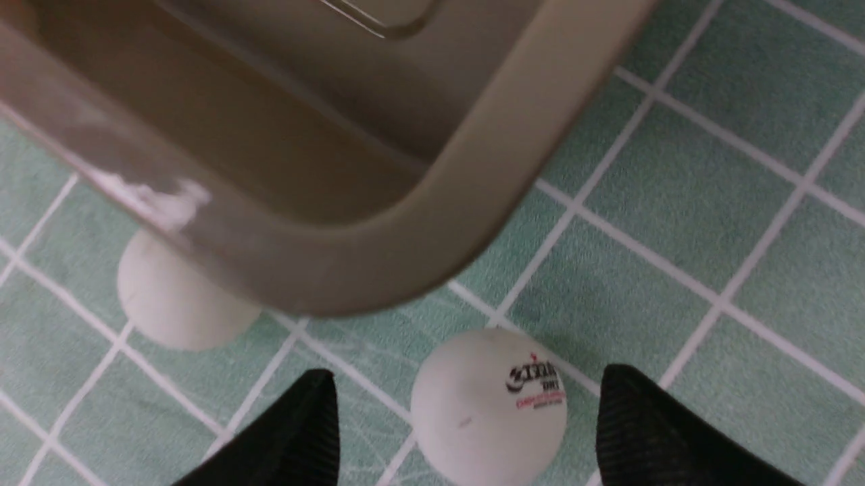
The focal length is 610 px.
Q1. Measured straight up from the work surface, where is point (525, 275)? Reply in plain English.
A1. It's 0 mm up.

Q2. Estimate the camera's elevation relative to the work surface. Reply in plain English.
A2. The camera is at 167 mm.

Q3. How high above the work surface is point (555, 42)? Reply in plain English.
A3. Its height is 89 mm.

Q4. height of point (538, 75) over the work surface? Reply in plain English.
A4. It's 89 mm up.

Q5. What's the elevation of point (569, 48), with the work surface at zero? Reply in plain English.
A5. It's 89 mm up.

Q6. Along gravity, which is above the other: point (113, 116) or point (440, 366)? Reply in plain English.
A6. Point (113, 116) is higher.

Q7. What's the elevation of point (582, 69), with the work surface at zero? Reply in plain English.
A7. It's 90 mm up.

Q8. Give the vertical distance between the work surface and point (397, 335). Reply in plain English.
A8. It's 0 mm up.

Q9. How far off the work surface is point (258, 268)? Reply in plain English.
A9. It's 89 mm up.

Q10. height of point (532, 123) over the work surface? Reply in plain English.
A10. Its height is 90 mm.

